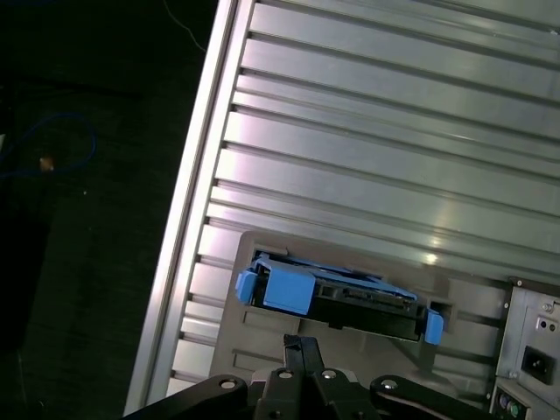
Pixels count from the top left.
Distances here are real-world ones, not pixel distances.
| straight-line distance the point at (132, 145) to the point at (439, 299) | 113.4 cm. |
| the point at (132, 145) z-depth | 118.4 cm. |
| the point at (122, 184) depth (from camera) | 117.8 cm. |
| the point at (129, 277)/the point at (404, 222) closer to camera | The point at (404, 222). |
| depth reading for the point at (464, 351) | 35.3 cm. |
| distance to the point at (439, 299) minus distance to the point at (340, 388) | 20.8 cm. |
